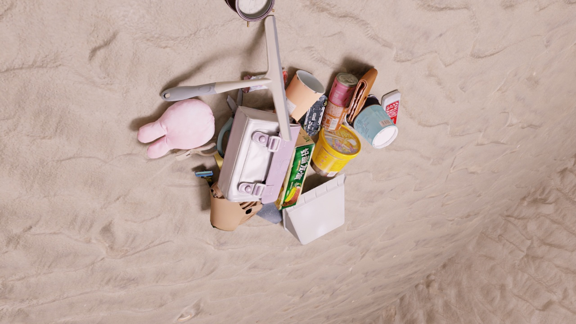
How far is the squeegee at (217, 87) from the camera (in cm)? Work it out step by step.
Endpoints: (160, 95), (285, 95)
Physical span ~ 24.2 cm
Span in pixels = 285 - 160 = 125 px
Focal length ~ 410 px
Distance from the camera = focal length * physical span / span in pixels = 410 * 24.2 / 125 = 79.4 cm
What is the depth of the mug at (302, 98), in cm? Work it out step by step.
Endpoints: (319, 81), (289, 115)
Physical span ~ 10.5 cm
Span in pixels = sqrt((319 - 289)**2 + (115 - 81)**2) = 45 px
Distance from the camera = focal length * physical span / span in pixels = 410 * 10.5 / 45 = 95.7 cm
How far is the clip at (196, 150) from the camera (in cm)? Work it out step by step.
Endpoints: (174, 157), (217, 151)
Physical span ~ 9.9 cm
Span in pixels = sqrt((217 - 174)**2 + (157 - 151)**2) = 43 px
Distance from the camera = focal length * physical span / span in pixels = 410 * 9.9 / 43 = 94.4 cm
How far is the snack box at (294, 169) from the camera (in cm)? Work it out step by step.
Endpoints: (306, 132), (279, 210)
Physical span ~ 21.4 cm
Span in pixels = sqrt((306 - 279)**2 + (210 - 132)**2) = 83 px
Distance from the camera = focal length * physical span / span in pixels = 410 * 21.4 / 83 = 105.7 cm
